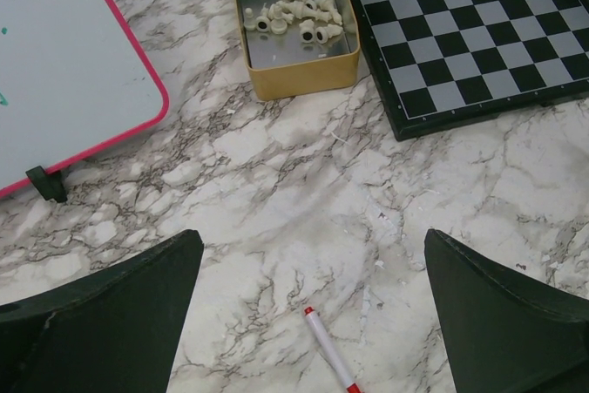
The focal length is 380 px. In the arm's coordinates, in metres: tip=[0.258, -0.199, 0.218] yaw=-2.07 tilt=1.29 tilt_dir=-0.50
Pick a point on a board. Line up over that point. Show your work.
Board: at (61, 90)
Where the gripper would land: (319, 304)
Gap right in the image ≈ -0.224 m
Gap up in the image ≈ 0.171 m
Image right, in the arm's axes = (cos(yaw), sin(yaw)) = (cos(-2.07), sin(-2.07)) = (-0.479, -0.878)
Image up, in the arm's axes = (-sin(yaw), cos(yaw)) = (0.878, -0.479)
Move = gap right × image right + gap up × image up = -0.224 × (-0.479, -0.878) + 0.171 × (0.878, -0.479) = (0.257, 0.115) m
New position = tip + move = (0.258, -0.199) + (0.257, 0.115) = (0.515, -0.084) m
Distance to move = √(0.257² + 0.115²) = 0.282 m
Lined up already (within 0.02 m)? 0.282 ≥ 0.02, so no
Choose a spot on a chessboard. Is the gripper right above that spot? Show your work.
Chessboard: at (487, 45)
Where the gripper would land: (319, 304)
Gap right in the image ≈ 0.188 m
Gap up in the image ≈ 0.273 m
Image right, in the arm's axes = (cos(yaw), sin(yaw)) = (cos(-2.07), sin(-2.07)) = (-0.479, -0.878)
Image up, in the arm's axes = (-sin(yaw), cos(yaw)) = (0.878, -0.479)
Move = gap right × image right + gap up × image up = 0.188 × (-0.479, -0.878) + 0.273 × (0.878, -0.479) = (0.150, -0.296) m
New position = tip + move = (0.258, -0.199) + (0.150, -0.296) = (0.408, -0.495) m
Distance to move = √(0.150² + (-0.296)²) = 0.332 m
Lined up (within 0.02 m)? 0.332 ≥ 0.02, so no
